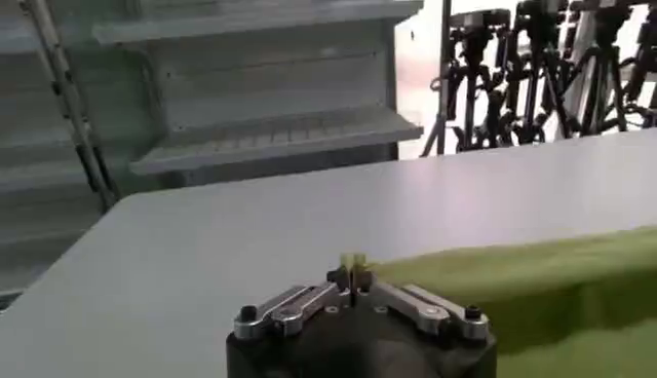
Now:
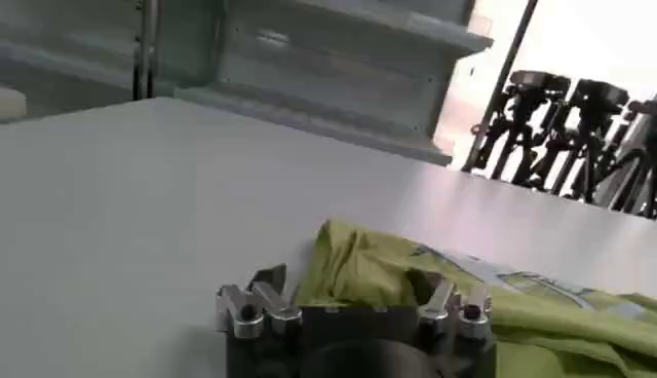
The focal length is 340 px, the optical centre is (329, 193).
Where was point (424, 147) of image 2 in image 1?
[394, 127]
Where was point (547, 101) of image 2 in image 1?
[494, 36]
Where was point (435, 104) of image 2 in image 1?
[387, 74]
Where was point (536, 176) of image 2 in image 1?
[506, 109]
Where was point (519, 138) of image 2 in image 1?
[479, 82]
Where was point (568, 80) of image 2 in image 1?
[507, 11]
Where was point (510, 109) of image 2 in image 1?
[461, 55]
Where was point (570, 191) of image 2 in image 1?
[542, 110]
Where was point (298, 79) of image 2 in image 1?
[246, 101]
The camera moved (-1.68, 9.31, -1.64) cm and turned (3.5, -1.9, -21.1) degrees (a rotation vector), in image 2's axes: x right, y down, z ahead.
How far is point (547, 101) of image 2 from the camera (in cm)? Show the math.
Match in image 1: (494, 36)
Lens distortion: small
With the camera's turn undone = (494, 36) rotated by (-3.5, 1.9, 21.1) degrees = (546, 128)
Parallax in y = 128 - 101 = 27 px
Pixels from centre = 128 - 193 = -65 px
Depth = (focal length * move down - pixels from centre * move ahead) / parallax = (340 * 9.31 - (-65) * (-1.64)) / 27 = (3165.4 - 106.6) / 27 = 3058.8 / 27 = 113.3 cm
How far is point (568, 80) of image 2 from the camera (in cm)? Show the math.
Match in image 1: (507, 11)
Lens distortion: small
With the camera's turn undone = (507, 11) rotated by (-3.5, 1.9, 21.1) degrees = (567, 110)
Parallax in y = 110 - 80 = 30 px
Pixels from centre = 110 - 193 = -83 px
Depth = (focal length * move down - pixels from centre * move ahead) / parallax = (340 * 9.31 - (-83) * (-1.64)) / 30 = (3165.4 - 136.12) / 30 = 3029.28 / 30 = 101.0 cm
